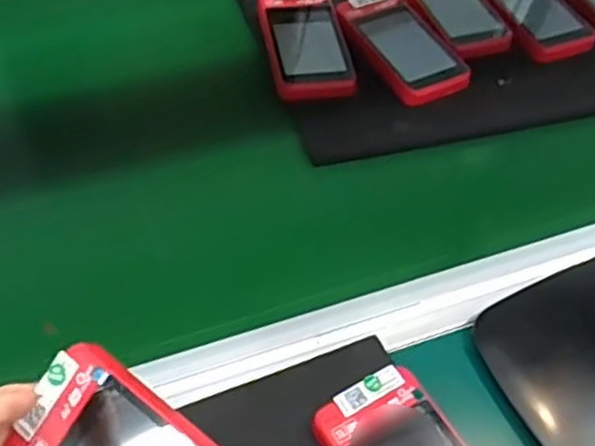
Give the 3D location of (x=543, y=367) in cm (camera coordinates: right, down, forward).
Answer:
(15.1, 8.8, 45.9)

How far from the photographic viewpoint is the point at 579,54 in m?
0.625

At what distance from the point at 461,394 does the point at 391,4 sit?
33.9cm

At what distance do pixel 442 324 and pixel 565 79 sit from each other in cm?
27.3

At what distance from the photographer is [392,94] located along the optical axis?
577mm

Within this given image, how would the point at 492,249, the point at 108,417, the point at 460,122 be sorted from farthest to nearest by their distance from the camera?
the point at 492,249
the point at 460,122
the point at 108,417

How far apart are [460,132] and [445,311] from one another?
177 millimetres

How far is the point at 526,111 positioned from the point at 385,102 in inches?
4.82

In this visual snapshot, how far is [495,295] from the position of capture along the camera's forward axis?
461mm

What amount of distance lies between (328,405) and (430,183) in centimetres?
47.4

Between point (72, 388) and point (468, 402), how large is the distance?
9.50 inches

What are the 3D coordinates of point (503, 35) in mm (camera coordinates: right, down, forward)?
(175, -161, 620)

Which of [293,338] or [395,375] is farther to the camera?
[293,338]

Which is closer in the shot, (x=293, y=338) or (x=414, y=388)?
(x=414, y=388)

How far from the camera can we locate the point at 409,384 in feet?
1.321

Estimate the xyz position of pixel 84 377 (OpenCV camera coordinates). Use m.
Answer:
(-0.093, 0.067, 0.316)

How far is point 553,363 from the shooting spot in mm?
458

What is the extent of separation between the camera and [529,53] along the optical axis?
61.5cm

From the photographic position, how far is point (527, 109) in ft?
1.990

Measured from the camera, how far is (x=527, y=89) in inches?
23.99

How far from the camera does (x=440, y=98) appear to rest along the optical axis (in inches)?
22.90

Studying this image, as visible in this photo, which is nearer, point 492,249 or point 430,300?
point 430,300

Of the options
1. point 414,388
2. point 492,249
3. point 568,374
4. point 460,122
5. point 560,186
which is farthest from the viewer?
point 492,249
